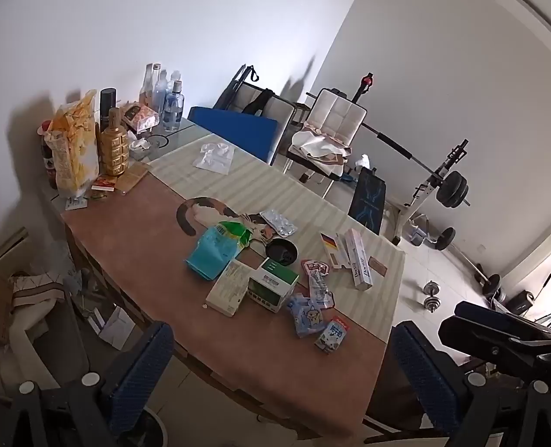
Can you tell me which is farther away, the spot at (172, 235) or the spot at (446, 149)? The spot at (446, 149).
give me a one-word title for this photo clutter
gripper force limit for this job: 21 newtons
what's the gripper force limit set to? 21 newtons
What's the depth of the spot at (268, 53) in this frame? 1.44 m.
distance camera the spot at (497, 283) 2.22 m.
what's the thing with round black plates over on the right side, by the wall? it's a barbell on a weight stand.
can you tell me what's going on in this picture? a robot's wrist camera looks over a messy table covered in packets, boxes and bottles, with chairs and gym gear behind it.
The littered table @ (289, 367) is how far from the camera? 0.53 m.
